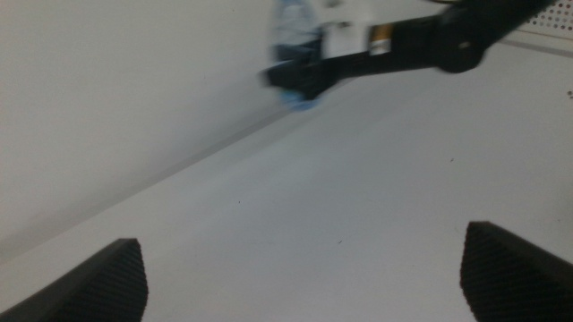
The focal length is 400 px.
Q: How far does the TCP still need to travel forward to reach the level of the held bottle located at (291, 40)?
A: 0.386 m
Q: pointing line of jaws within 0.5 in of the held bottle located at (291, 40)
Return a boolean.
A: false
